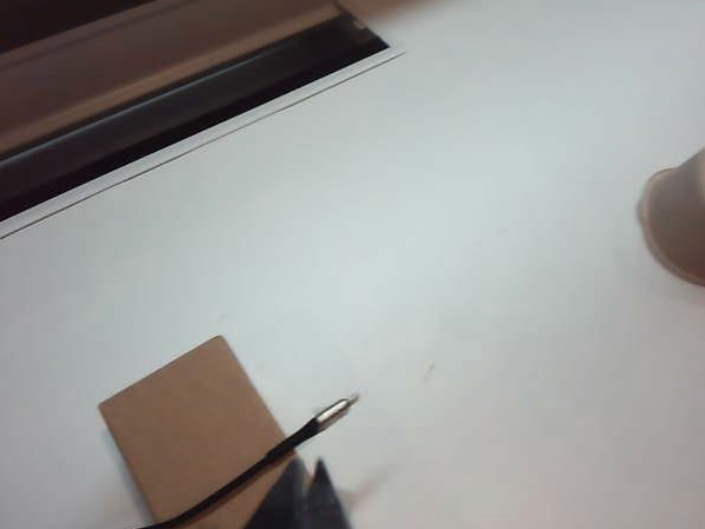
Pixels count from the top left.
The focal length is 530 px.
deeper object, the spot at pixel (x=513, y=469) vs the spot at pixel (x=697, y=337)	the spot at pixel (x=697, y=337)
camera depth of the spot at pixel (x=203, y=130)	45.0 cm
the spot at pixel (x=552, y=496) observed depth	30.4 cm
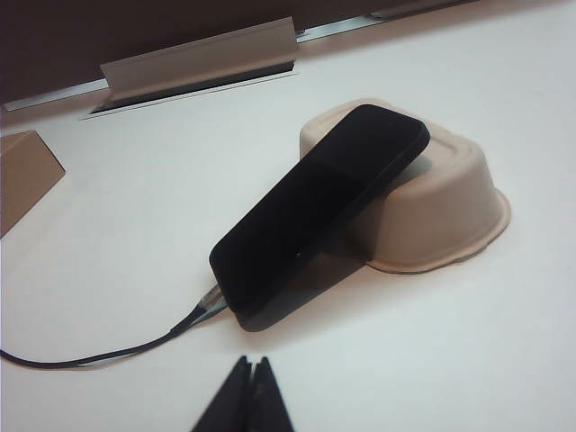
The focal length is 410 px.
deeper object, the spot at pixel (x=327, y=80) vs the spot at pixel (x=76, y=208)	the spot at pixel (x=327, y=80)
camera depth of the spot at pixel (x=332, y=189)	25.9 cm
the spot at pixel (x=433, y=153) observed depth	27.3 cm
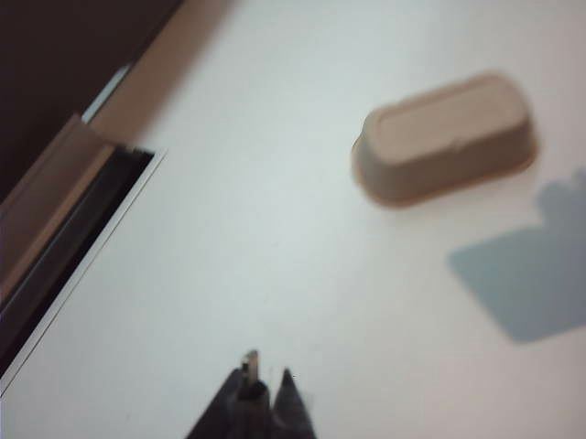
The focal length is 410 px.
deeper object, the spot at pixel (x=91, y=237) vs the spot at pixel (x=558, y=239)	the spot at pixel (x=91, y=237)
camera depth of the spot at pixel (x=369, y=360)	36.8 cm
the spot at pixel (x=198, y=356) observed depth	40.3 cm
